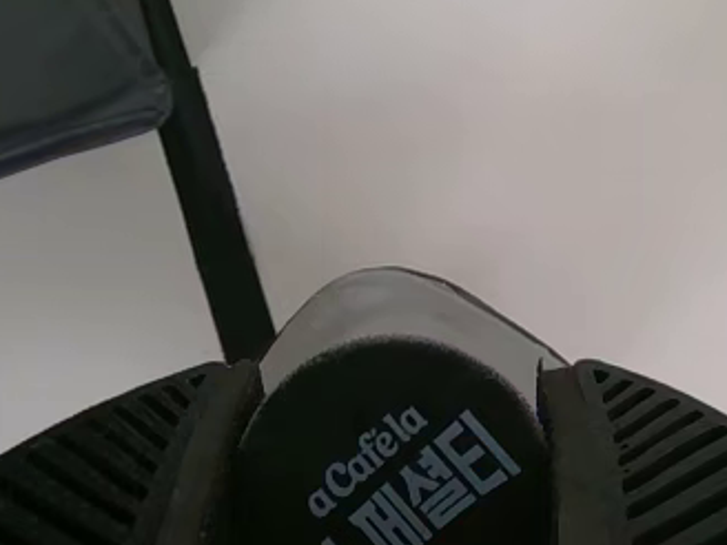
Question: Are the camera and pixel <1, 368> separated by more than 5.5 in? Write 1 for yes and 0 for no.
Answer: 1

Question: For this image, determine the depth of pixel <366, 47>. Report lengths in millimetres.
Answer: ~322 mm

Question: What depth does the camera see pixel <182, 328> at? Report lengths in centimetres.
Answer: ~30 cm

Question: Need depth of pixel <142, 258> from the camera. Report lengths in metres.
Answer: ~0.31 m

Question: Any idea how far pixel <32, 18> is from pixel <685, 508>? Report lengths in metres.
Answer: ~0.23 m

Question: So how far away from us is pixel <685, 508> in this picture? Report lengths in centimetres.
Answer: ~8 cm

